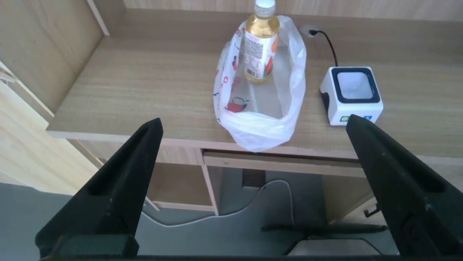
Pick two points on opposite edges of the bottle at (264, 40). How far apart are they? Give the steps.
True size ≈ 6.8 cm
Edge pixels: (244, 39), (277, 42)
Apparent size = √((277 - 244)² + (42 - 39)²) = 33 px
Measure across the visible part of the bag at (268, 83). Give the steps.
True size ≈ 18.9 cm
Edge pixels: (215, 81), (304, 85)
Apparent size = √((304 - 215)² + (85 - 81)²) = 89 px
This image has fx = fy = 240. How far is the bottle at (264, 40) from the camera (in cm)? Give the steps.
Distance from the camera = focal length × true size / apparent size = 240 × 6.8 / 33 = 49.5 cm
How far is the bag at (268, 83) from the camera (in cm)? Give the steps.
Distance from the camera = focal length × true size / apparent size = 240 × 18.9 / 89 = 51.0 cm
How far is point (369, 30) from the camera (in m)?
0.697
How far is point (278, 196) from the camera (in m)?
1.145
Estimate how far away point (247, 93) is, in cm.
55.6
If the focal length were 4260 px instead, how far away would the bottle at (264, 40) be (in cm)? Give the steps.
Distance from the camera = focal length × true size / apparent size = 4260 × 6.8 / 33 = 877.8 cm
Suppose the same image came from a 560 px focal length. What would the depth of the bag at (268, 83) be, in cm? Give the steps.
Distance from the camera = focal length × true size / apparent size = 560 × 18.9 / 89 = 118.9 cm
